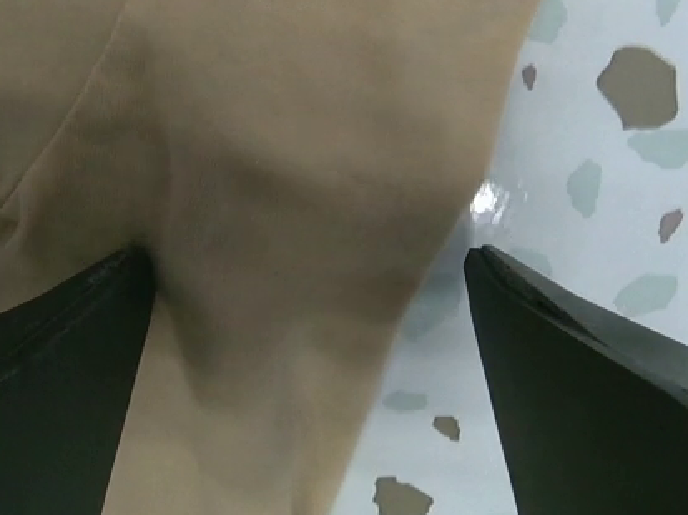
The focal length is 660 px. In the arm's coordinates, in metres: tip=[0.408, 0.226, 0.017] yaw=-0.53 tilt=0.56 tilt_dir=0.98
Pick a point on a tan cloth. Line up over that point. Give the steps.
Tan cloth: pixel (203, 17)
Going straight down, the gripper lands at: (304, 259)
Offset right in the picture: about -0.020 m
Offset up in the picture: about 0.053 m
Picture right, in the arm's axes = (cos(yaw), sin(yaw)) = (cos(-0.53), sin(-0.53)) = (0.863, -0.506)
Picture up, in the arm's axes = (-sin(yaw), cos(yaw)) = (0.506, 0.863)
Move = offset right * picture right + offset up * picture up = -0.020 * (0.863, -0.506) + 0.053 * (0.506, 0.863) = (0.010, 0.056) m
New position = tip + move = (0.408, 0.226) + (0.010, 0.056) = (0.418, 0.282) m
Distance to move = sqrt(0.010^2 + 0.056^2) = 0.057 m
Lined up before moving (within 0.02 m)? 0.057 >= 0.02, so no
